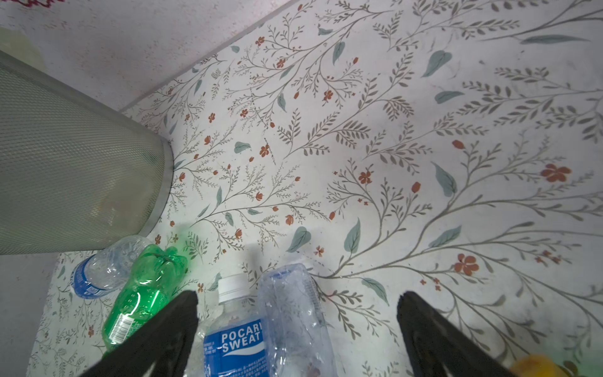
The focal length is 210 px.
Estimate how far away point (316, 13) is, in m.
0.318
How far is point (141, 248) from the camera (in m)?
0.333
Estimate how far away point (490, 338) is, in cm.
15.4
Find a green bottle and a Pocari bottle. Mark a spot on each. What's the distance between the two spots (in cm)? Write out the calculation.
Green bottle: pixel (158, 269), depth ≈ 27.5 cm
Pocari bottle: pixel (233, 342), depth ≈ 18.0 cm
Gap in the image plane ≈ 13.0 cm
Depth gap = 27.5 - 18.0 = 9.5 cm
Distance = sqrt(gap in the image plane^2 + depth gap^2) = sqrt(13.0^2 + 9.5^2) = 16.1 cm
